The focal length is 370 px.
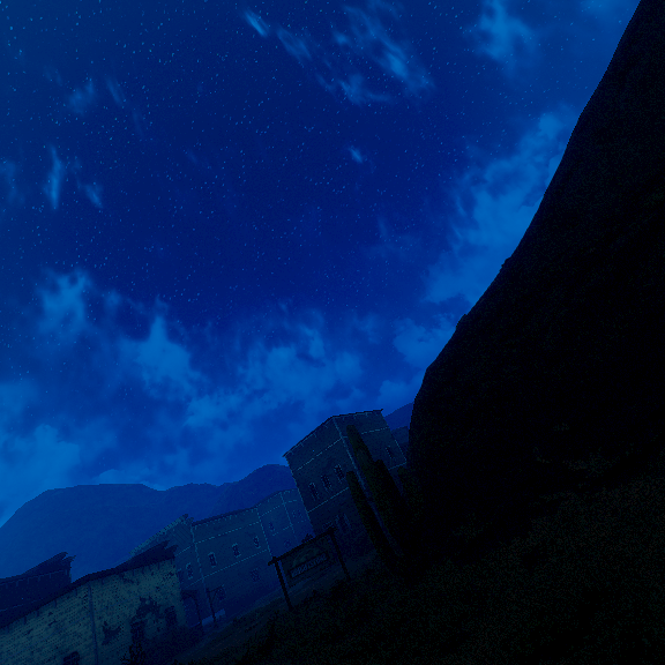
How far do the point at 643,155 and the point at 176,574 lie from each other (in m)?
45.5

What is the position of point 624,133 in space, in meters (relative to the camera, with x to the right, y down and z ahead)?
(9.46, -6.45, 11.67)

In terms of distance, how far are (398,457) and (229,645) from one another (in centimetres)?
2461

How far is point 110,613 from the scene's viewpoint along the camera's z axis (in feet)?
93.8

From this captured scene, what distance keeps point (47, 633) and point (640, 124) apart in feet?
146

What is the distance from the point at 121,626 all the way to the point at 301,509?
1891 inches

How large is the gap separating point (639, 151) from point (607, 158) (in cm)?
87

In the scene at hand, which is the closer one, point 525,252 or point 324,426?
point 525,252

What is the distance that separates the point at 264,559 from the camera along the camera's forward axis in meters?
54.6

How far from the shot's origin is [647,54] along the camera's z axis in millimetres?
11425

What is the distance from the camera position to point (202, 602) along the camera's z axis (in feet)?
150

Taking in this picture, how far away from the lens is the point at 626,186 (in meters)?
11.1

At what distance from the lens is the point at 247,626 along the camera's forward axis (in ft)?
68.9

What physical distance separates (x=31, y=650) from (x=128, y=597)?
20.5ft

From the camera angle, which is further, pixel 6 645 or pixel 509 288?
pixel 6 645

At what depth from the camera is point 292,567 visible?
16820 millimetres

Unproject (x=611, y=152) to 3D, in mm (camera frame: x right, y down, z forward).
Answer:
(9200, -5913, 11881)

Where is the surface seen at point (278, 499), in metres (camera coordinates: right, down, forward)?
(-10.00, 31.55, 70.82)

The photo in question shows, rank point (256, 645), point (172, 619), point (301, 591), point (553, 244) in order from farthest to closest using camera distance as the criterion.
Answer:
point (172, 619) → point (301, 591) → point (553, 244) → point (256, 645)

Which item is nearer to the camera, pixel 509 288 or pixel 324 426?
pixel 509 288

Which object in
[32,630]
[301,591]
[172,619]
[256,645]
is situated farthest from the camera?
[172,619]

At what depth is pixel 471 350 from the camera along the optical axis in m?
13.0

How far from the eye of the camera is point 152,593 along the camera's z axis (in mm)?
32920
